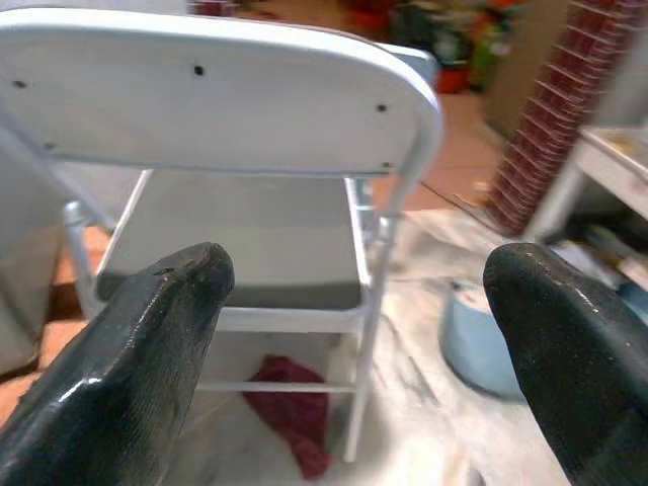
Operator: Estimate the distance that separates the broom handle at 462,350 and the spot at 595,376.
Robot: broom handle not visible
Operator: Which one is closer up, the spot at 595,76 or the spot at 278,420?
Robot: the spot at 278,420
Operator: For this image, determine the depth of the spot at 194,302.
Robot: approximately 81 millimetres
Operator: Is a dark red rag in the frame?
Robot: yep
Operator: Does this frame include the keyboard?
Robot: nope
